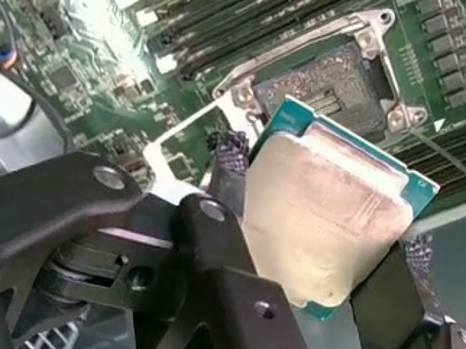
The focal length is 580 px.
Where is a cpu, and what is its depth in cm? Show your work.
Location: (323, 213)
Endpoints: (247, 171), (384, 255)
Size in the image = sqrt((384 - 247)**2 + (255 - 171)**2) = 161 px
True size ~ 4.2 cm
Depth = focal length * true size / size in the image = 580 * 4.2 / 161 = 15.1 cm
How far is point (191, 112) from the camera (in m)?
0.320
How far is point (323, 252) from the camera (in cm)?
15.0
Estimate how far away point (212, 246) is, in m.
0.099
